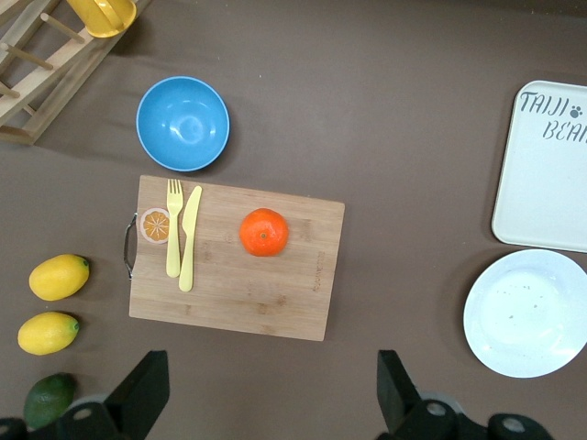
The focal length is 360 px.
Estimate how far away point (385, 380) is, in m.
0.133
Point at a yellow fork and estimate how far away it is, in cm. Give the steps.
Pixel: (174, 185)
Endpoints: (174, 277), (175, 180)
Span in the image = √((175 - 174)² + (277 - 180)²) = 97 px
Physical span ≈ 15.7 cm
Depth = focal length × physical span / span in the image = 360 × 15.7 / 97 = 58.3 cm
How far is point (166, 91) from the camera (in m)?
0.523
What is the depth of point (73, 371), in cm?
61.0
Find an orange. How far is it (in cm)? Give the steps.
Pixel: (263, 233)
Endpoints: (239, 232), (288, 232)
Span in the image = 288 - 239 = 49 px
Physical span ≈ 7.2 cm
Depth = focal length × physical span / span in the image = 360 × 7.2 / 49 = 52.9 cm
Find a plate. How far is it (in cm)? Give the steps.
Pixel: (525, 321)
Endpoints: (525, 250), (525, 377)
Span in the image = 377 - 250 = 127 px
Physical span ≈ 22.3 cm
Depth = focal length × physical span / span in the image = 360 × 22.3 / 127 = 63.2 cm
